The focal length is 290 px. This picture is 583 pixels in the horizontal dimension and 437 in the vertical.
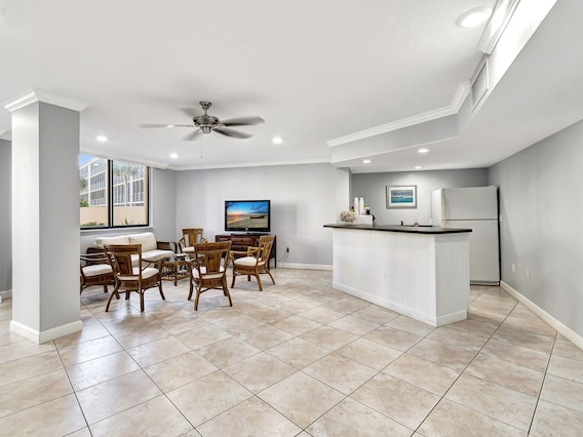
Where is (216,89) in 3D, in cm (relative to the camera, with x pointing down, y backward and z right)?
(-136, -300, -80)

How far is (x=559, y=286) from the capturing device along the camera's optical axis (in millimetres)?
3357

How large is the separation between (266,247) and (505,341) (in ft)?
11.5

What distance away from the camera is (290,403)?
6.51 feet

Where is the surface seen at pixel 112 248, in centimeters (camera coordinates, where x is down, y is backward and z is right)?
(41, -382, -244)

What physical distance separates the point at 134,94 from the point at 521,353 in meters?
4.68

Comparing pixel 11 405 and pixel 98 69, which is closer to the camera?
pixel 11 405

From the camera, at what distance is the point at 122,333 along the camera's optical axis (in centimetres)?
315

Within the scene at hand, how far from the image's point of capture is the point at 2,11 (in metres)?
1.78

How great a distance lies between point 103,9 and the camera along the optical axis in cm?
179

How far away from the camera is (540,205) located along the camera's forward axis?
150 inches

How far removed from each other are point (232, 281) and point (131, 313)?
190 cm

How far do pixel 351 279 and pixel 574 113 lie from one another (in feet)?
10.6

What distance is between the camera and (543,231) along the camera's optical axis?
147 inches

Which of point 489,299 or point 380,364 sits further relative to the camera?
point 489,299

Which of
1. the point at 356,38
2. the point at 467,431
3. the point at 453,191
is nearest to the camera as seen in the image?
the point at 467,431

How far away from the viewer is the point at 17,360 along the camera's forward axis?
2.56 meters

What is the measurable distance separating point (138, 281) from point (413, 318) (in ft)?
12.1

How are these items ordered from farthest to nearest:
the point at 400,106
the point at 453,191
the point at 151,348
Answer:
the point at 453,191
the point at 400,106
the point at 151,348

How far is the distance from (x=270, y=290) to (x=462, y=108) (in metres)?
3.79

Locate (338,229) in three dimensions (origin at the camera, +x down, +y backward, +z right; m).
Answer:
(0.19, -5.05, 0.81)

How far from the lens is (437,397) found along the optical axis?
6.77 ft

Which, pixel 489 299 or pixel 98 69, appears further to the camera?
pixel 489 299
